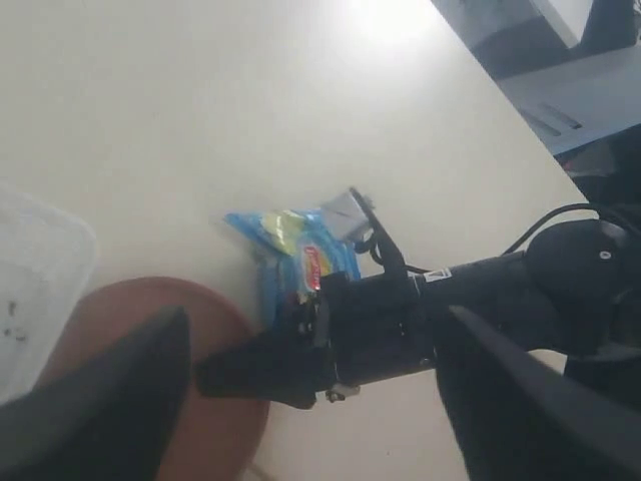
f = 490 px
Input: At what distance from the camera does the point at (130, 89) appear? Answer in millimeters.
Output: approximately 425 millimeters
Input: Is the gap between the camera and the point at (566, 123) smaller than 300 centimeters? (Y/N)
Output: Y
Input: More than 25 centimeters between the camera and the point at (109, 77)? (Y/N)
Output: Y
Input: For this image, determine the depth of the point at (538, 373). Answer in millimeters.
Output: approximately 86 millimeters
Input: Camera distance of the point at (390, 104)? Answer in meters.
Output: approximately 0.607 meters
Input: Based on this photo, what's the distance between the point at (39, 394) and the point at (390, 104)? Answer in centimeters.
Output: approximately 57.2 centimeters
